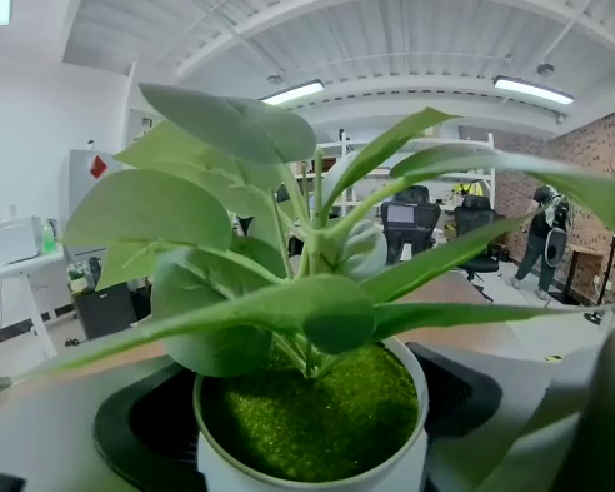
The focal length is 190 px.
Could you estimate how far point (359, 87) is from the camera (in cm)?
229.9

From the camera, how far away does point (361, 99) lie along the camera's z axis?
2699mm

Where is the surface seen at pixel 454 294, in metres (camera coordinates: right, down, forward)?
(0.338, 0.111, 0.359)

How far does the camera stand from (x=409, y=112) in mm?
2444

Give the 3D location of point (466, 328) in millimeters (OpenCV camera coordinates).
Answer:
(260, 134, 236)

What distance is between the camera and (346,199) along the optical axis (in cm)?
263.9

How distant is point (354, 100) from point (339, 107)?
28.3 centimetres

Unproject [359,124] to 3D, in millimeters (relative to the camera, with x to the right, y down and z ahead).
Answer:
(950, -2262, 3104)

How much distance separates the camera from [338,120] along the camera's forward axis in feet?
9.773

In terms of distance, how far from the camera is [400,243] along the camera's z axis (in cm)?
161.8

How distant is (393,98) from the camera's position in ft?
8.162

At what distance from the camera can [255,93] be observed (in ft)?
8.700

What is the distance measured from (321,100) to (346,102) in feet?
1.434

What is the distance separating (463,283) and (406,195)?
124.9 cm

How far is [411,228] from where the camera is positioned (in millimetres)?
1536
